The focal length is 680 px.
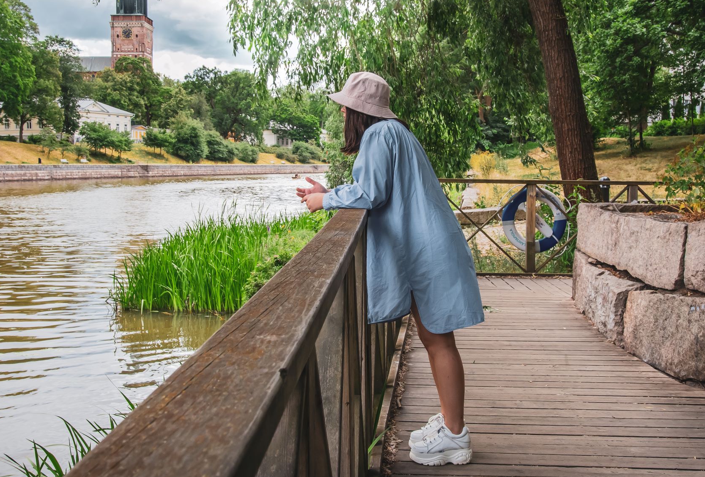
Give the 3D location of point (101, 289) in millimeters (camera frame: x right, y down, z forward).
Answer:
(-4177, 834, 11534)

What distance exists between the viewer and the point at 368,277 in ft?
8.57

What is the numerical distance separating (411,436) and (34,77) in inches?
2258

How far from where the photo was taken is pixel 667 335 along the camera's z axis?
418 centimetres

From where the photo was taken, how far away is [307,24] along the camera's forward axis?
9.13m

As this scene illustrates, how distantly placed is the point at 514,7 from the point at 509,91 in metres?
1.30

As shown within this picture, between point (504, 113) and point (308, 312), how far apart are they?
11.0 m

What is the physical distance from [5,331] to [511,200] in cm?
663

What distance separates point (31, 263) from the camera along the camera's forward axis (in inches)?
553

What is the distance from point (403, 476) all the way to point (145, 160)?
62.8 meters

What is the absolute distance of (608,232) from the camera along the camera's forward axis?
17.1ft

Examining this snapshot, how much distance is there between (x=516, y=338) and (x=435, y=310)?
274 cm

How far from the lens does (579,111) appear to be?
7.82 meters

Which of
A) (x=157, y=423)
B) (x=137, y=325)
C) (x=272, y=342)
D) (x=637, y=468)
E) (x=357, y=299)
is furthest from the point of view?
(x=137, y=325)

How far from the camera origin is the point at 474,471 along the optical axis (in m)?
2.86

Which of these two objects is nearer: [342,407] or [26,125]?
[342,407]

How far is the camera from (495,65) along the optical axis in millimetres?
9764

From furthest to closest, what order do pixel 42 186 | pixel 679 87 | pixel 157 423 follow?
pixel 42 186, pixel 679 87, pixel 157 423

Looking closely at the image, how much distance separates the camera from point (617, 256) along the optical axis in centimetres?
502

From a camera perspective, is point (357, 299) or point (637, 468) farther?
point (637, 468)

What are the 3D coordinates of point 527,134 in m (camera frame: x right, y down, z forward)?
(3.18, -1.89, 12.18)

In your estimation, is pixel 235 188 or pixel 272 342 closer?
pixel 272 342

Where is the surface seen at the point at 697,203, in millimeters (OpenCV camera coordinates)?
(2141, -216, 4151)
